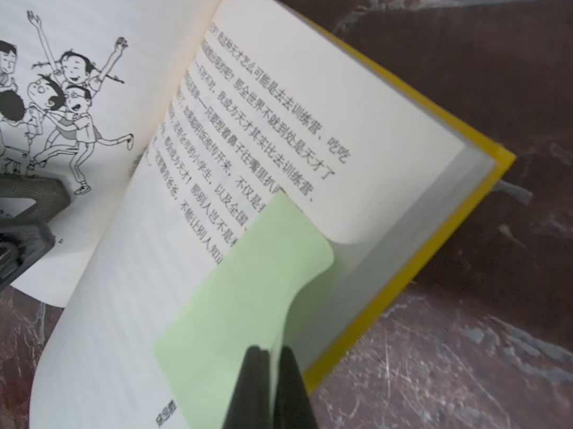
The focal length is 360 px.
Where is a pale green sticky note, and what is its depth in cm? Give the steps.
Pixel: (231, 317)
Edge pixels: (177, 408), (321, 234)
Span in pixels = √((321 - 177)² + (408 - 234)²) = 226 px
Physical span ≈ 7.8 cm
Depth = focal length · physical span / span in pixels = 360 · 7.8 / 226 = 12.4 cm
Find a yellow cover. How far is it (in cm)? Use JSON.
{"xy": [319, 370], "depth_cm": 10.3}
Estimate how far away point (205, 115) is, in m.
0.15
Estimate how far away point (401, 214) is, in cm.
10.1
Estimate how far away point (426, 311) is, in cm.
13.6
